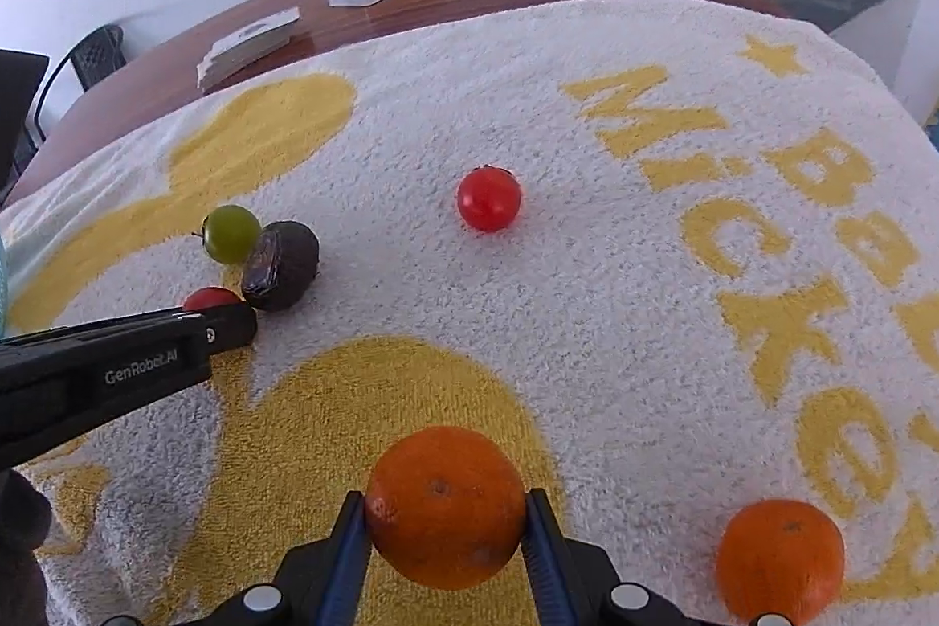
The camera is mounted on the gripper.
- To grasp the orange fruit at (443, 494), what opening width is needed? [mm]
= 35
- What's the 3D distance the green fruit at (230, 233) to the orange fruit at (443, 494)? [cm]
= 17.7
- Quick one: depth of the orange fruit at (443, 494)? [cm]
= 10.2
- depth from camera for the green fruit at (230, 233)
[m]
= 0.213
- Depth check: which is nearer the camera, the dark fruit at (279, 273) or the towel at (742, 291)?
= towel
